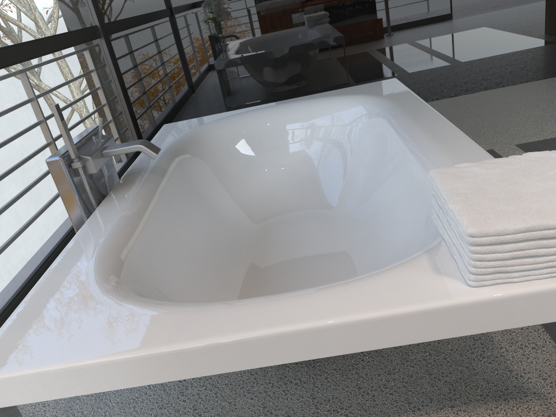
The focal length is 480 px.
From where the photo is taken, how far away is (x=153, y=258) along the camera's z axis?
1.59 metres

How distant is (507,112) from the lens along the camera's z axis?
3.27 m

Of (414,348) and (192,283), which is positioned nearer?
(414,348)

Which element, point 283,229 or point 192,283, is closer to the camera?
point 192,283

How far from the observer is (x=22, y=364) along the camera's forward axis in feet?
3.23

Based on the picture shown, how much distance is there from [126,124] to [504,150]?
18.2 ft

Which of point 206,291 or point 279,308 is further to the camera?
point 206,291

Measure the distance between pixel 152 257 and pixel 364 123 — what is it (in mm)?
1259

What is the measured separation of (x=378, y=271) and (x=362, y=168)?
1327 millimetres

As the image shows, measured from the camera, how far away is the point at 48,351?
1008 mm

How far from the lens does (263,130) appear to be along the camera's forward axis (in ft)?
8.39

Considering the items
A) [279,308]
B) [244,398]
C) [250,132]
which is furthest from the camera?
[250,132]

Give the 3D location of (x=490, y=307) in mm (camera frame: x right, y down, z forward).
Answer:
(395, 192, 895)

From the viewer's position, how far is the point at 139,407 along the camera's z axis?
150 centimetres

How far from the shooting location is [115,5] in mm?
3571

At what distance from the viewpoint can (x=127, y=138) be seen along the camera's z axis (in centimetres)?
688

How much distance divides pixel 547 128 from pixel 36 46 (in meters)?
2.98

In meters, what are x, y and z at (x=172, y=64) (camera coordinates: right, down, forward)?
(-0.82, -1.08, 3.75)

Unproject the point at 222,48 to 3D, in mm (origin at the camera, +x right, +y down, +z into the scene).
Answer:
(-427, -1195, 3696)

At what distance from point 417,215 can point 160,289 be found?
0.85 meters

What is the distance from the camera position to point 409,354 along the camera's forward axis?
1478 mm

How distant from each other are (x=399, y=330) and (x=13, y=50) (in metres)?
2.41

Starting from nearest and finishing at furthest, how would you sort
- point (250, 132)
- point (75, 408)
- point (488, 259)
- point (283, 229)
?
1. point (488, 259)
2. point (75, 408)
3. point (283, 229)
4. point (250, 132)
